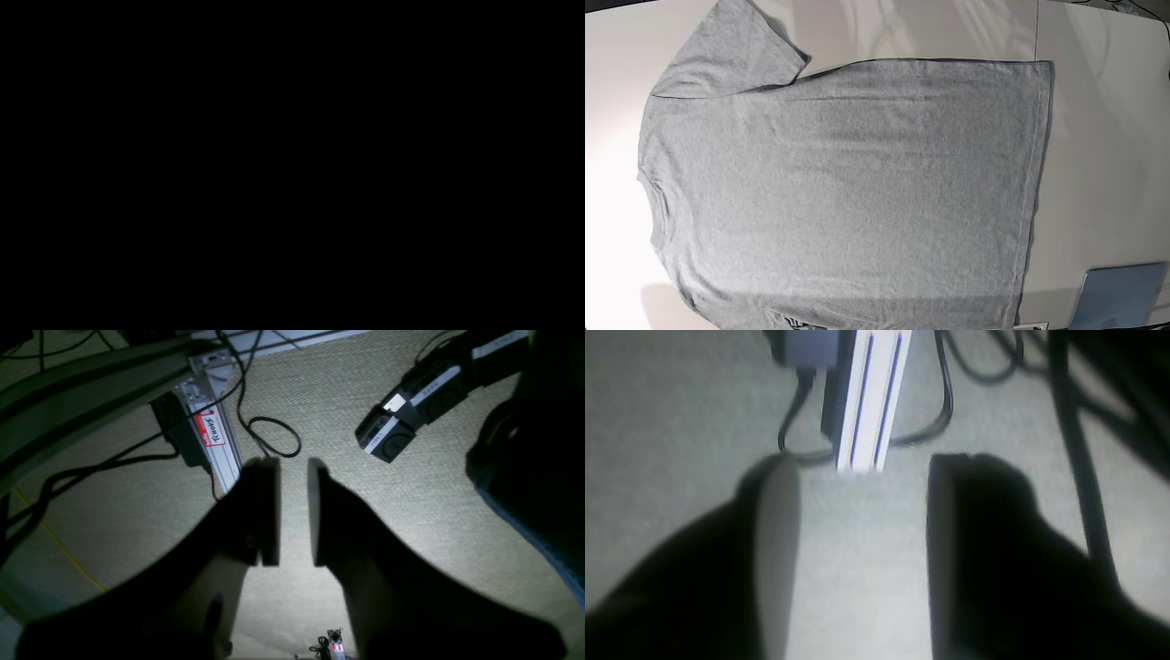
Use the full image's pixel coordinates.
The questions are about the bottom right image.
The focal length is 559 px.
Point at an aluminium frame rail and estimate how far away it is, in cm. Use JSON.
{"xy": [880, 351], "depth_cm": 58.1}
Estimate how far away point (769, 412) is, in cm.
65.0
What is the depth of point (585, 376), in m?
0.589
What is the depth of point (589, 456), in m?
0.658
